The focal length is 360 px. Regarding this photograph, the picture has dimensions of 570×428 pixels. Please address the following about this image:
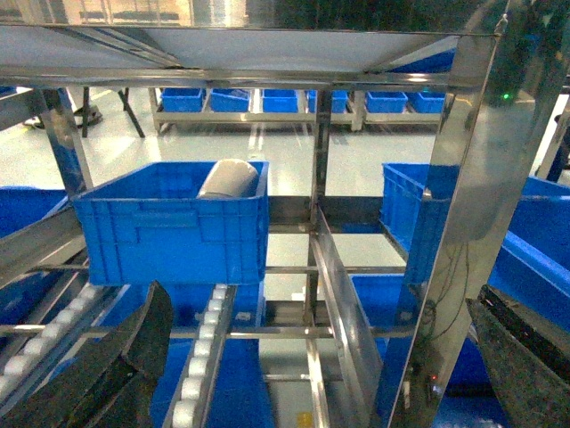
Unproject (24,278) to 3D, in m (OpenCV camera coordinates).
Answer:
(-0.578, 0.124, 0.762)

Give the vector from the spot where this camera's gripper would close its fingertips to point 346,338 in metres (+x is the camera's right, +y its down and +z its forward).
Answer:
(0.071, 0.160, 0.456)

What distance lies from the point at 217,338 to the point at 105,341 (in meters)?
0.49

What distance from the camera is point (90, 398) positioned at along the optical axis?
0.213ft

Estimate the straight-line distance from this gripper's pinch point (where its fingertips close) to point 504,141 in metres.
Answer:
0.14

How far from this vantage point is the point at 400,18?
15.5cm

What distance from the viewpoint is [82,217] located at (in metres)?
0.59

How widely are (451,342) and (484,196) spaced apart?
117 mm

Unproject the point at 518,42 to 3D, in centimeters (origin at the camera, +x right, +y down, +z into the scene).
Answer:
(10.0, -7.9, 15.9)

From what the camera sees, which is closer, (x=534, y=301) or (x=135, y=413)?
(x=135, y=413)

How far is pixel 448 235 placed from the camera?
208 mm

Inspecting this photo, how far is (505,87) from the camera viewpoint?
0.17m

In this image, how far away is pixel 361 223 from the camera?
108.0 cm

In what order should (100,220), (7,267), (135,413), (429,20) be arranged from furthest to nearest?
(7,267) > (100,220) > (429,20) > (135,413)

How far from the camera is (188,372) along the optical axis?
1.529ft

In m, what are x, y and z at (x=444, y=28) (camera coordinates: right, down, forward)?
(0.067, -0.085, 0.158)

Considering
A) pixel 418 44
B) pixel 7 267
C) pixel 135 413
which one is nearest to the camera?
pixel 135 413

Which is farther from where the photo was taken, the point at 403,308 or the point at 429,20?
the point at 403,308

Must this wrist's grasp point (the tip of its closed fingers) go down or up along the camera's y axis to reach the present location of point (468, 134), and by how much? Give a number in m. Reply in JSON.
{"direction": "up", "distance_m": 0.067}

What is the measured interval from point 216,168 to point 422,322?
759 mm

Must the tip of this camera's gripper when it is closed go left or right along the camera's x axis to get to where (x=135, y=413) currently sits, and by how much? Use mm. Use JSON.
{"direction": "left", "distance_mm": 44}

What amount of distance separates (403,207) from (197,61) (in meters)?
0.66

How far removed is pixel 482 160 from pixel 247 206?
451 millimetres

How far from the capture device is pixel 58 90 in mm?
842

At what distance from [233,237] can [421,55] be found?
0.42 m

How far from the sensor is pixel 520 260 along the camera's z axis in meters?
0.42
